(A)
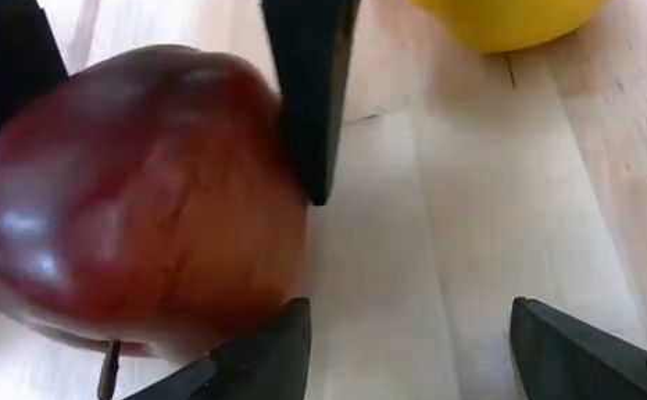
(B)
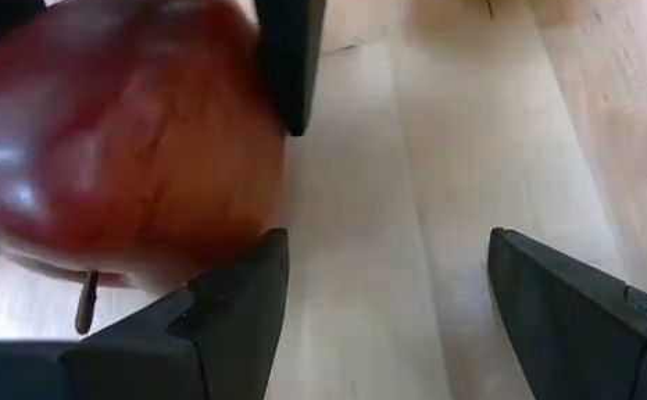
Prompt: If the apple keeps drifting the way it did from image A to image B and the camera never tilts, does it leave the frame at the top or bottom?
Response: top

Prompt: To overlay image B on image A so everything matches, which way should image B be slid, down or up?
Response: down

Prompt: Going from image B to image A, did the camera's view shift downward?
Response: no

